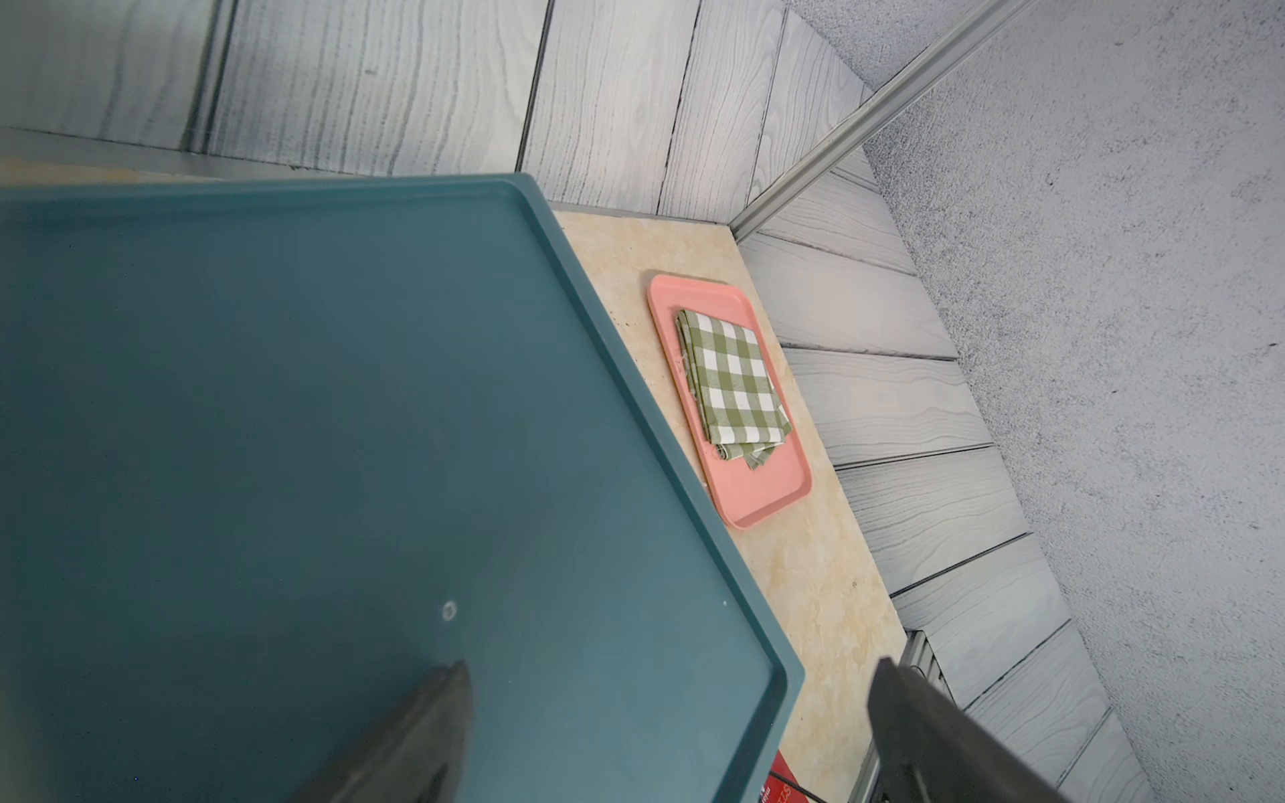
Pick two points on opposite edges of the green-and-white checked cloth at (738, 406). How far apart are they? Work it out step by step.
Physical size ≈ 19.7 cm
Edges: (702, 313), (761, 464)
Size in the image = sqrt((761 - 702)^2 + (464 - 313)^2) = 162 px
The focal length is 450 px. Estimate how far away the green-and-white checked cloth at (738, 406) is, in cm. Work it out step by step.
Distance = focal length * physical size / size in the image = 450 * 19.7 / 162 = 54.7 cm
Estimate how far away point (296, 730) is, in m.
0.08
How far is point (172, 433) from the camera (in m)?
0.08
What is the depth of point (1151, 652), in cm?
59.0
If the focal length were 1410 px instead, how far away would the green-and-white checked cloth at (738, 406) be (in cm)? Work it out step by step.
Distance = focal length * physical size / size in the image = 1410 * 19.7 / 162 = 171.5 cm
